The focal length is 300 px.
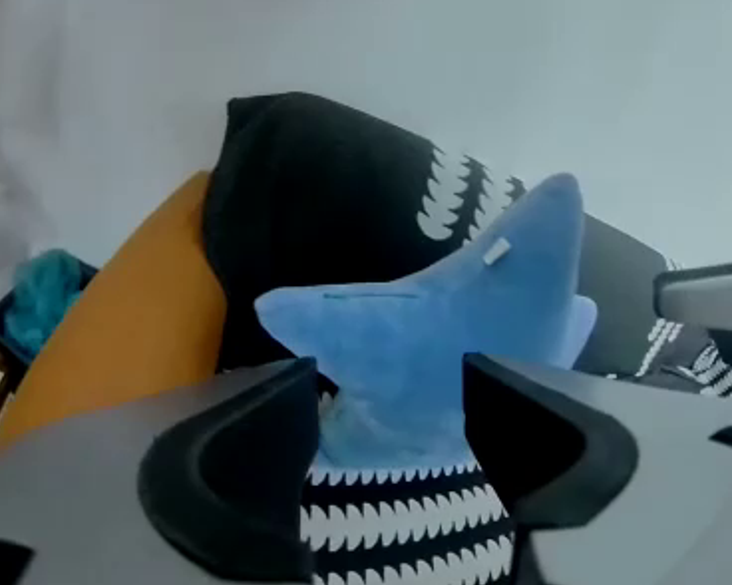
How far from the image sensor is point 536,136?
11.52 inches

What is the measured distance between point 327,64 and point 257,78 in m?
0.07

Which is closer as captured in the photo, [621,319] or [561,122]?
[561,122]

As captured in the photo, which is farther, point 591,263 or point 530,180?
point 591,263

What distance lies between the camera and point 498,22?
7.97 inches

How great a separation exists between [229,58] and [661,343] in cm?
99.8

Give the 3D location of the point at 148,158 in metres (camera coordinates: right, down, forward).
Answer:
(-0.251, -0.136, 0.279)

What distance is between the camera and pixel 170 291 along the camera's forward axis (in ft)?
0.68

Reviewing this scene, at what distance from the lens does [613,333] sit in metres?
0.49

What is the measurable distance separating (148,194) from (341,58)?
0.880 feet

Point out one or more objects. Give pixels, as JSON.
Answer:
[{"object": "blue cushion", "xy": [430, 319]}]

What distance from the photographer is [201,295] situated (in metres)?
0.23

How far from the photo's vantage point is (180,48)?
0.21 m

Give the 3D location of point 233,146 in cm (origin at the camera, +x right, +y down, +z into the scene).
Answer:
(-11.7, -12.0, 22.8)

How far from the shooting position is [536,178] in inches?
13.01

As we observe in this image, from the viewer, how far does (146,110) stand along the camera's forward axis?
24.9 cm

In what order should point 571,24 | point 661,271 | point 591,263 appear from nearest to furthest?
point 571,24, point 591,263, point 661,271

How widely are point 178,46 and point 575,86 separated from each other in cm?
44.7
